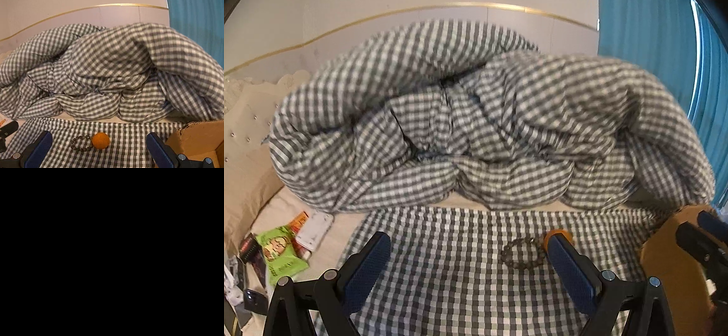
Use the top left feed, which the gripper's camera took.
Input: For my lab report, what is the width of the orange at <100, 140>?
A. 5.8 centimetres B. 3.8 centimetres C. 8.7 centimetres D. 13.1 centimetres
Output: A
